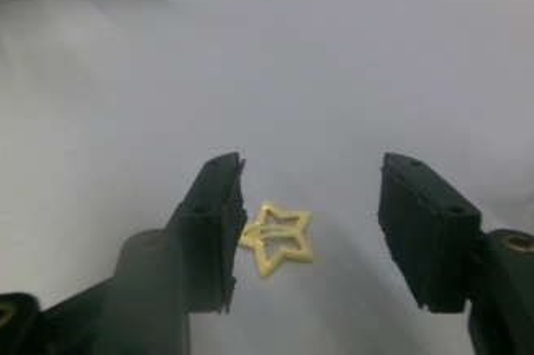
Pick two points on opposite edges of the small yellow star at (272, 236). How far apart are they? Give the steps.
Real size: about 2.5 cm
Opposite edges: (246, 246), (307, 224)
Size in the image = sqrt((307 - 246)^2 + (246 - 224)^2) = 65 px
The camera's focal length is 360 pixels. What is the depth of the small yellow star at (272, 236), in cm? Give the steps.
Distance = focal length * real size / size in the image = 360 * 2.5 / 65 = 13.8 cm
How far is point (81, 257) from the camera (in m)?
0.135
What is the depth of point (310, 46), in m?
0.212
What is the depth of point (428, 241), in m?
0.074
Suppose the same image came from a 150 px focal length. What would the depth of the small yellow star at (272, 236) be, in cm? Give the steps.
Distance = focal length * real size / size in the image = 150 * 2.5 / 65 = 5.8 cm
